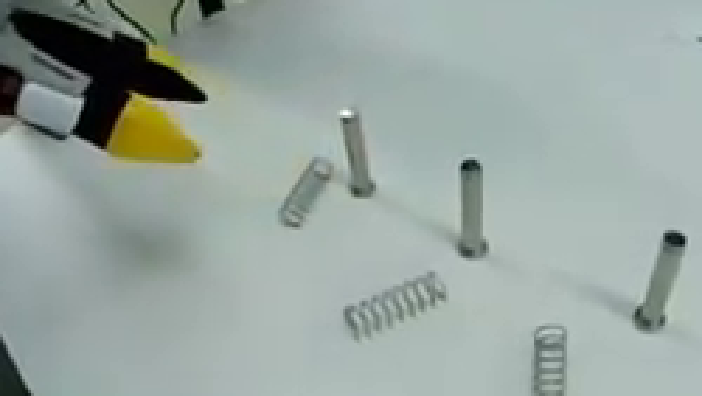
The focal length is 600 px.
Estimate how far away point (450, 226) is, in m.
0.345
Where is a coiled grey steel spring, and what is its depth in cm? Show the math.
Location: (394, 304)
Edges: (350, 325), (446, 284)
Size in pixels = sqrt((446 - 350)**2 + (325 - 284)**2) = 104 px
Physical size ~ 5.4 cm
Depth = focal length * physical size / size in pixels = 600 * 5.4 / 104 = 31.2 cm
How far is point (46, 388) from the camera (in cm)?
28.2
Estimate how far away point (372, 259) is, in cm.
33.1
